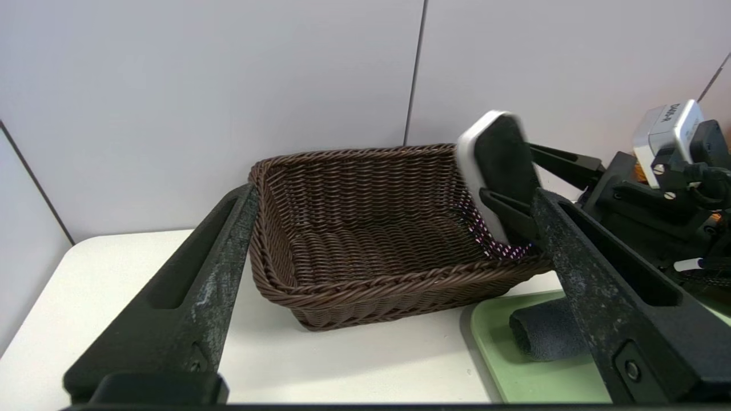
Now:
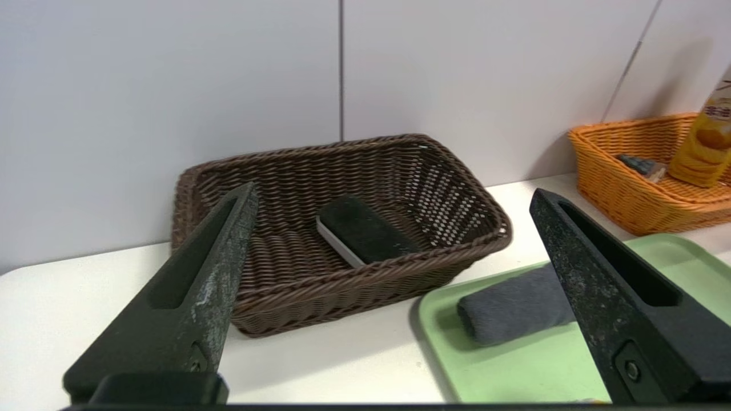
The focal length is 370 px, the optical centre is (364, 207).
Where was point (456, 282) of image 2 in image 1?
[511, 294]
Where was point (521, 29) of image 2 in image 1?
[594, 47]
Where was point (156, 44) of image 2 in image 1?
[245, 43]
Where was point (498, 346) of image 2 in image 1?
[551, 363]
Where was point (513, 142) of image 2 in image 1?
hidden
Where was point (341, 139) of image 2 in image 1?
[403, 144]
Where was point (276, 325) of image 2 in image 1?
[337, 320]
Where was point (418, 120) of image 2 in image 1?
hidden
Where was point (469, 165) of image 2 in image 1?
hidden
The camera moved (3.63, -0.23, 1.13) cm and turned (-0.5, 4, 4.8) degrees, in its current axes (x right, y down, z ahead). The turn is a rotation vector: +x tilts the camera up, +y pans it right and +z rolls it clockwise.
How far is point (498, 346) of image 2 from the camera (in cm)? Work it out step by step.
Same point in image 1: (551, 363)
Lens distortion: small
Corrected for the turn = (551, 363) rotated by (0.5, -4, -4.8) degrees = (531, 340)
Parallax in x = 531 − 498 = 33 px
Pixels from centre = 531 − 364 = 167 px
Depth = (focal length × move right − pixels from centre × move ahead) / parallax = (370 × 3.63 − 167 × 1.13) / 33 = (1343.1 − 188.71) / 33 = 1154.39 / 33 = 35.0 cm
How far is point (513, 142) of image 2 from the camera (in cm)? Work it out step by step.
Same point in image 1: hidden, so can't triangulate
Estimated depth ≈ 52.2 cm
